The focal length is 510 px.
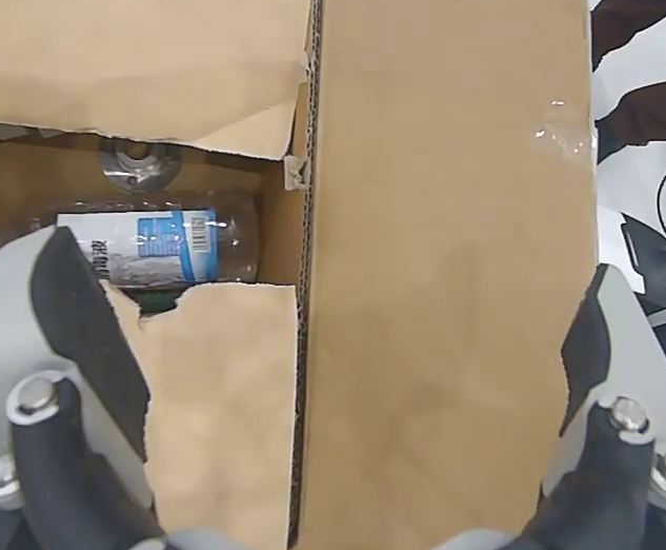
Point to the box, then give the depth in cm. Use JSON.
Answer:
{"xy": [425, 157], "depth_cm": 21.7}

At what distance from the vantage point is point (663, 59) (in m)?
1.308

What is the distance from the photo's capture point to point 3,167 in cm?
34.2

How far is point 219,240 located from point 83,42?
0.138 meters

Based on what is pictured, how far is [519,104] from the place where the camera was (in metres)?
0.203

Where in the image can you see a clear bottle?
[164, 237]

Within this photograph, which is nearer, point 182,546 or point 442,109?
point 182,546

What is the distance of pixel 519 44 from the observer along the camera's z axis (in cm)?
20.4

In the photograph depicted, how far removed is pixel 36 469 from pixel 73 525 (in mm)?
11

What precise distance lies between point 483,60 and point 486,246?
8.0 cm

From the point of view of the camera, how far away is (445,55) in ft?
0.705

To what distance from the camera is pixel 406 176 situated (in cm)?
22.0

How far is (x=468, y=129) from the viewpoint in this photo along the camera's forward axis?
211 millimetres

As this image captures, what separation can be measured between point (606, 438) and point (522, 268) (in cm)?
12.7

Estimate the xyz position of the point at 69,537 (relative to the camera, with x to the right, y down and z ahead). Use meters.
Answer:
(-0.035, 0.035, 0.068)

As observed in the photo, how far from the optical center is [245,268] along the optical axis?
0.341 meters

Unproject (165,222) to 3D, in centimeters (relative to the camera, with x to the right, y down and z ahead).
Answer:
(-10.4, -3.2, 31.3)

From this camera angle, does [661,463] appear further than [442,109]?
No

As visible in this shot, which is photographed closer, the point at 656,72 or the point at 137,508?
the point at 137,508
